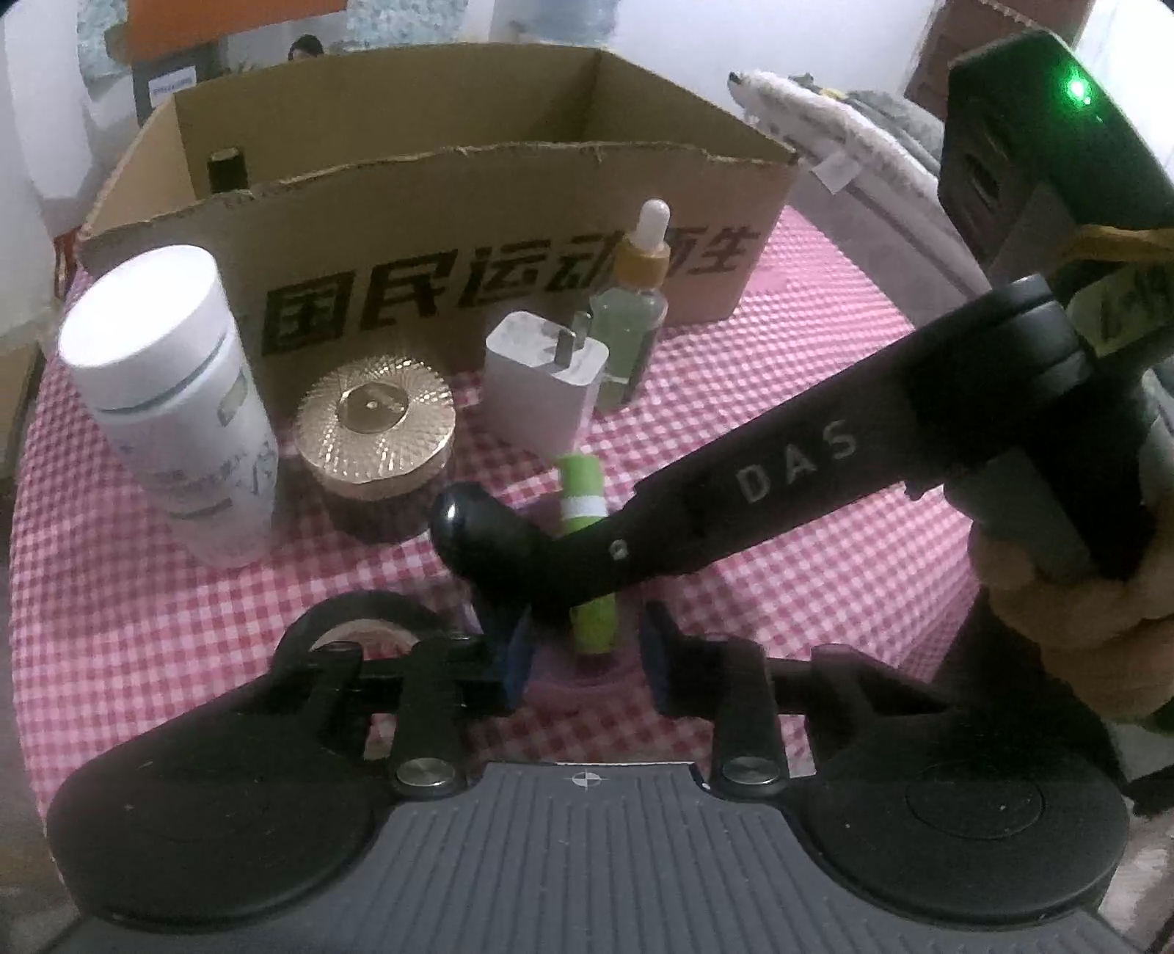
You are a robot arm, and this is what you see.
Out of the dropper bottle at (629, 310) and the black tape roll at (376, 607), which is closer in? the black tape roll
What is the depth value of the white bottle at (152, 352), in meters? 0.095 meters
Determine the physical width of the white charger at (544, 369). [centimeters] 4.3 centimeters
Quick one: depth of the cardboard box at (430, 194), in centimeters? 15.9 centimeters
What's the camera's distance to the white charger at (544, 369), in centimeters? 18.9 centimeters
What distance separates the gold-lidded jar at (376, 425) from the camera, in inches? 6.5 inches
